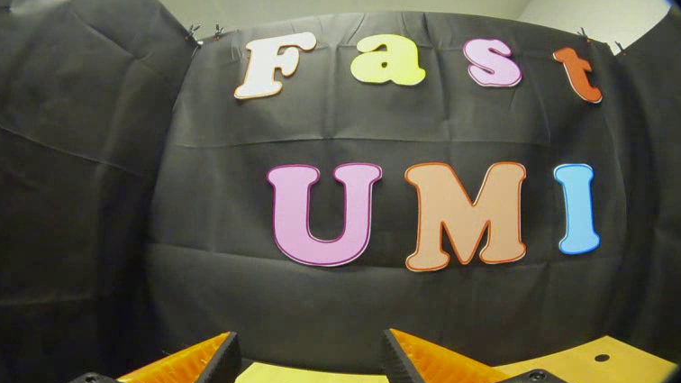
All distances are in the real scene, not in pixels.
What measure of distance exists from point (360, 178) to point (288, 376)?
2.071 ft

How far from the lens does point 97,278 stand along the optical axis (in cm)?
48.8

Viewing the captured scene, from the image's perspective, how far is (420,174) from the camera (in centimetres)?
73.3

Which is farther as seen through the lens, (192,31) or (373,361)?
(192,31)

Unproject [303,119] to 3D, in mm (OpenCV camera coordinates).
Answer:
(-111, -251, 842)

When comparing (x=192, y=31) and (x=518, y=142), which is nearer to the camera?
(x=518, y=142)

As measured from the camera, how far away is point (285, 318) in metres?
0.67

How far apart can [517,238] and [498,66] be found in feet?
2.20

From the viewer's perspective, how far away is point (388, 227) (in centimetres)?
71.4

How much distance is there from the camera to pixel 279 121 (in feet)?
2.79

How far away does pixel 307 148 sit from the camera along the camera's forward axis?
31.83 inches

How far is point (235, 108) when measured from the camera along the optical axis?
892 mm

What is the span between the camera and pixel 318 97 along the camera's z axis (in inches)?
33.95

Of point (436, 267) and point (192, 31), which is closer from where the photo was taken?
point (436, 267)

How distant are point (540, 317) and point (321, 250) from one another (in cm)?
65.1

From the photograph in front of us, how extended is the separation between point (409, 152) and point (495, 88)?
423mm

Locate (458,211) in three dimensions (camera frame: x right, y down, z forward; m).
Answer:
(0.306, 0.057, 0.697)

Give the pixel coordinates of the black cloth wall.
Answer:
(52,184)
